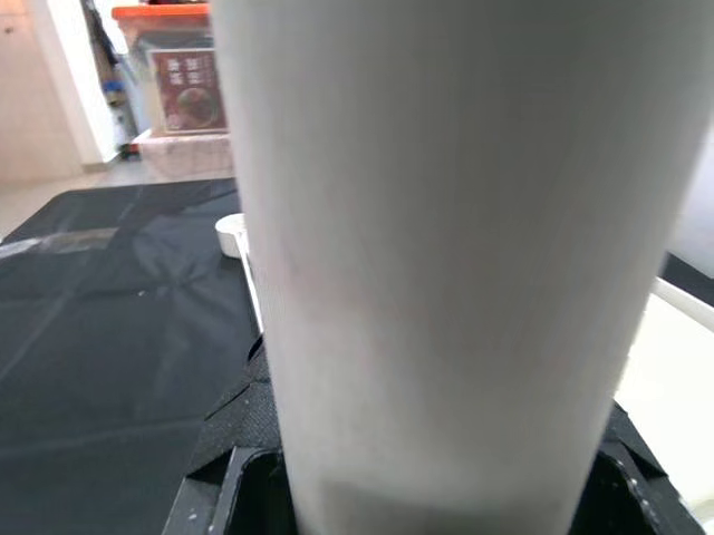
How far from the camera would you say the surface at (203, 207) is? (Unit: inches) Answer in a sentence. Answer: That's 25.8 inches.
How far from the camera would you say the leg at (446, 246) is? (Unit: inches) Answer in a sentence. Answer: That's 1.8 inches.
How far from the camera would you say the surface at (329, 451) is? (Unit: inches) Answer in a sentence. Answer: That's 2.4 inches.
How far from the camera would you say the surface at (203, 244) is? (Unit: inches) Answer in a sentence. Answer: That's 21.5 inches.
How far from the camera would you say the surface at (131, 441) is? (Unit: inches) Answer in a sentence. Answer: That's 11.8 inches.
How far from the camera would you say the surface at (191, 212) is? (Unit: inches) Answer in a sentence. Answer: That's 25.4 inches.
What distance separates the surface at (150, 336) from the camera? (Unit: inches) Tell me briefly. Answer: Somewhere near 15.7 inches.
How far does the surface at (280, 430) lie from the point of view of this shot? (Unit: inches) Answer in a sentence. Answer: The depth is 2.6 inches.
